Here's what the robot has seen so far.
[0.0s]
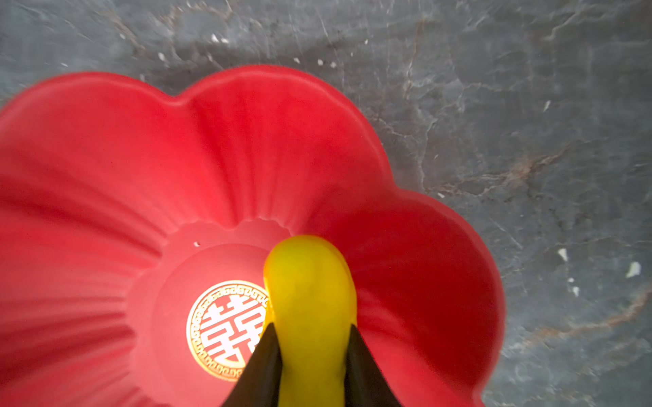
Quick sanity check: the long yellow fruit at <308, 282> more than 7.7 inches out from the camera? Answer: no
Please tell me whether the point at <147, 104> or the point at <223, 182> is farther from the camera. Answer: the point at <223, 182>
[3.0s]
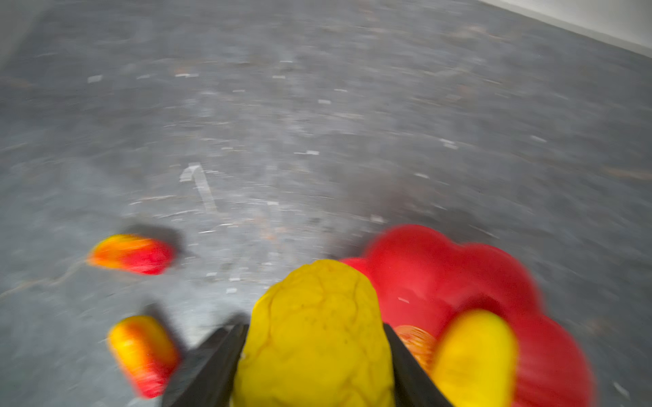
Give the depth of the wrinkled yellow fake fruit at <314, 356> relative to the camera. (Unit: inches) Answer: about 2.6 inches
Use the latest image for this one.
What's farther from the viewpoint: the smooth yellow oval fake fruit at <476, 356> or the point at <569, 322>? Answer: the point at <569, 322>
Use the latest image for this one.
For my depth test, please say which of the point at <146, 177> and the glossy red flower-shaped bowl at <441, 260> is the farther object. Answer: the point at <146, 177>
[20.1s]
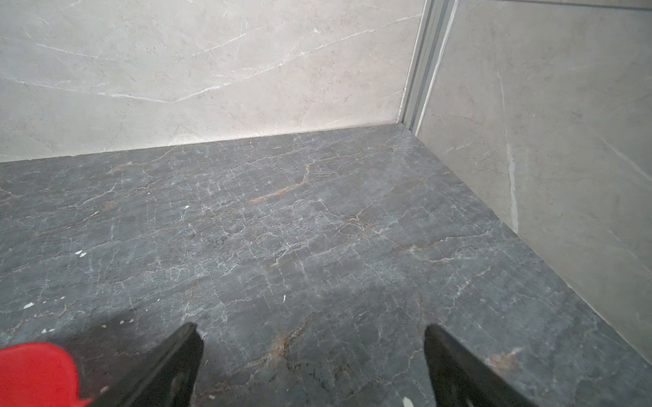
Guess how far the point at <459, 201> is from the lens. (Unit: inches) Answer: about 11.6 inches
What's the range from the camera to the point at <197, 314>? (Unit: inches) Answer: about 7.7 inches
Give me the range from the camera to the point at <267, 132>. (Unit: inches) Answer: about 17.3 inches
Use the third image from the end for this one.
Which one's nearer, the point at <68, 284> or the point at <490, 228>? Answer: the point at <68, 284>
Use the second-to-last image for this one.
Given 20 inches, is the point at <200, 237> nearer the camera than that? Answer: yes
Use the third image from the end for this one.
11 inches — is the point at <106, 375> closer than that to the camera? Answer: yes
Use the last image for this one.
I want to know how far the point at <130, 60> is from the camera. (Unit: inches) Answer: about 13.5 inches
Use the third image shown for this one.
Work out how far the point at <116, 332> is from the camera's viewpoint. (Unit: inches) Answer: about 7.3 inches
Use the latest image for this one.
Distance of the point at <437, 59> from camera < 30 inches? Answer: yes
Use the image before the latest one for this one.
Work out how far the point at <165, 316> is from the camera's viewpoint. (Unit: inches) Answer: about 10.3 inches
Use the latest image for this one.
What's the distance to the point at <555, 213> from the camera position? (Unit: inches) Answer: about 10.1 inches
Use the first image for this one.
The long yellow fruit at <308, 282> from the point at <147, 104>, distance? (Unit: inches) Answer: about 3.5 inches
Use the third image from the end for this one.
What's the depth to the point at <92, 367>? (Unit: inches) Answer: about 5.0 inches
